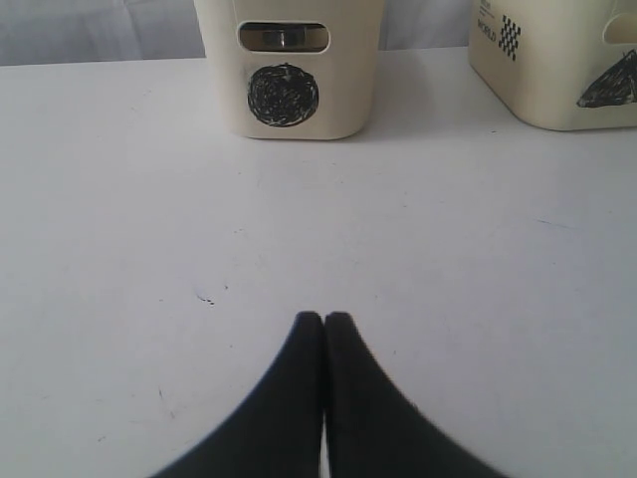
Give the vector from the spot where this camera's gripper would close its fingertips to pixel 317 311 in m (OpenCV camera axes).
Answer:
(-0.002, 0.030, 0.200)

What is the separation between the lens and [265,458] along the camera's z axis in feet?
0.205

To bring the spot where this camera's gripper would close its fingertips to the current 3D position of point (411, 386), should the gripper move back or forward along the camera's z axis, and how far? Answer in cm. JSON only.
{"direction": "forward", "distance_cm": 15.6}

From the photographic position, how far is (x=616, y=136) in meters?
0.497

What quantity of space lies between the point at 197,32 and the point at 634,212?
59.9 cm

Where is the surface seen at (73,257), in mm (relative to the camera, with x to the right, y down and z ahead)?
(-179, 30, 363)

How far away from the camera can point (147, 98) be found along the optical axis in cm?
58.2

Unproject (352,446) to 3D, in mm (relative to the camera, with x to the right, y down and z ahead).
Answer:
(5, 31, 66)

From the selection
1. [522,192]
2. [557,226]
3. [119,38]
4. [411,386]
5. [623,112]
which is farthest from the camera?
[119,38]

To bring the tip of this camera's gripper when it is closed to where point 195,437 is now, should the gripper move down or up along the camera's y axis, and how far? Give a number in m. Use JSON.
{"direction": "down", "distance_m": 0.082}

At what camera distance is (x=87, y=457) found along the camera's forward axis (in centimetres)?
24.6

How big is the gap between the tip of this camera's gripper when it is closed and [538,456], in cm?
18.7

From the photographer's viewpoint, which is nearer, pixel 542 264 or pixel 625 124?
pixel 542 264

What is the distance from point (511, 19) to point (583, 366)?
366 mm

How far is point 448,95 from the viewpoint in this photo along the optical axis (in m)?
0.580

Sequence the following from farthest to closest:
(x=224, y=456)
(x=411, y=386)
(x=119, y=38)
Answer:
1. (x=119, y=38)
2. (x=411, y=386)
3. (x=224, y=456)

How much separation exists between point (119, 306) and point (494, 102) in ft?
1.474

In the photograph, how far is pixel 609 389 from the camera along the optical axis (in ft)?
0.901

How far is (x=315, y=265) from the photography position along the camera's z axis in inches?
13.93

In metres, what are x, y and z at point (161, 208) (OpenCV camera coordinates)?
(-0.130, -0.007, 0.411)

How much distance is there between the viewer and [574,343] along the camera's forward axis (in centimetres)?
30.0

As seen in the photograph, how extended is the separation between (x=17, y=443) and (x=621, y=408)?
317mm

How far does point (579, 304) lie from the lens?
12.80 inches

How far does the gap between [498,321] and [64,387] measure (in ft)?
0.856

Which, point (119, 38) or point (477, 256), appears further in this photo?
point (119, 38)

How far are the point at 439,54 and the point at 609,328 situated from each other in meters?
0.476

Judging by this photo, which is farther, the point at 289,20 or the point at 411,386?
the point at 289,20
